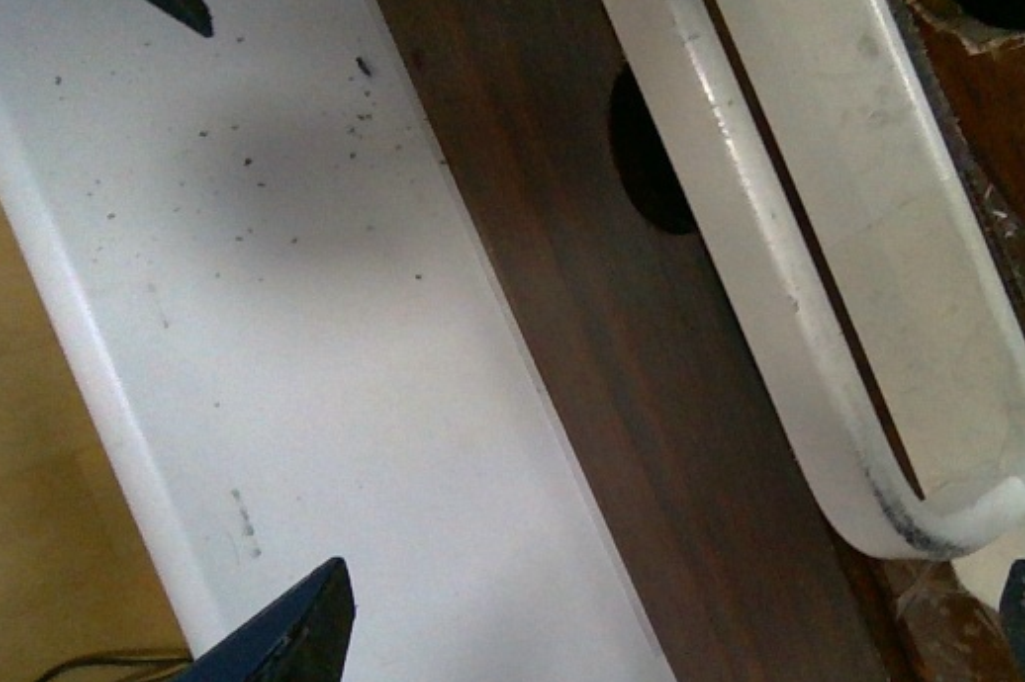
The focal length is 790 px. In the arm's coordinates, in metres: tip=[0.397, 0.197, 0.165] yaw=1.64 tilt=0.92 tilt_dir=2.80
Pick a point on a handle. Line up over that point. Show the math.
Handle: pixel (756, 255)
Spot straight below the gripper: (367, 612)
Error right in the picture ≈ 0.013 m
Error up in the picture ≈ 0.046 m
Picture right, in the arm's axes = (cos(yaw), sin(yaw)) = (cos(1.64), sin(1.64)) = (-0.069, 0.998)
Picture up, in the arm's axes = (-sin(yaw), cos(yaw)) = (-0.998, -0.069)
Move = error right × picture right + error up × picture up = 0.013 × (-0.069, 0.998) + 0.046 × (-0.998, -0.069) = (-0.047, 0.010) m
Goal = tip + move = (0.397, 0.197) + (-0.047, 0.010) = (0.350, 0.207) m
Length of the move = √((-0.047)² + 0.010²) = 0.048 m
Already lined up (within 0.02 m)? 0.048 ≥ 0.02, so no
